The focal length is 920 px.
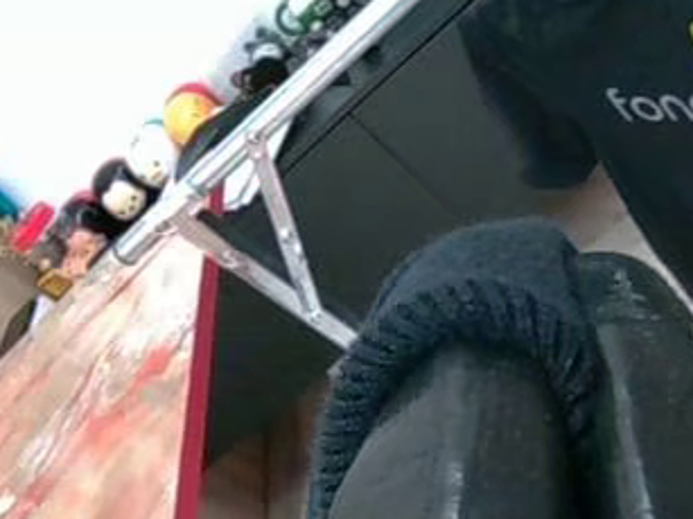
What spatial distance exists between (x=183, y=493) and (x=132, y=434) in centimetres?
13.5

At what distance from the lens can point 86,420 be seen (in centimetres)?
90.5

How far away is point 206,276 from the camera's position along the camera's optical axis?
921mm

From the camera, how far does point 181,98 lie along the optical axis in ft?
5.41

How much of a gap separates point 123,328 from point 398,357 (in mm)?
945

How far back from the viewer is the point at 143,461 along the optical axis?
74.9cm

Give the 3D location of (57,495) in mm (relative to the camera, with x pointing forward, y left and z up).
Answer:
(849, 260, -215)

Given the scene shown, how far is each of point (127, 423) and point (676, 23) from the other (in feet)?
1.84

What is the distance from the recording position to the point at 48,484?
0.88 metres

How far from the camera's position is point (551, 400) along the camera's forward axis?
65mm

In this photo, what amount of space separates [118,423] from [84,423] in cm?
8.1

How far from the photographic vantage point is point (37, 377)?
3.685 ft

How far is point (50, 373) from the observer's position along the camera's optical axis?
1.08m

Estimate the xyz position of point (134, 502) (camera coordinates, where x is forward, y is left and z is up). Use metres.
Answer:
(0.714, 0.162, -0.187)

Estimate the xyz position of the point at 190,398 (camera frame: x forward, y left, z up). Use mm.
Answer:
(770, 127, -116)

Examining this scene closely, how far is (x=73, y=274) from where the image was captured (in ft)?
5.67
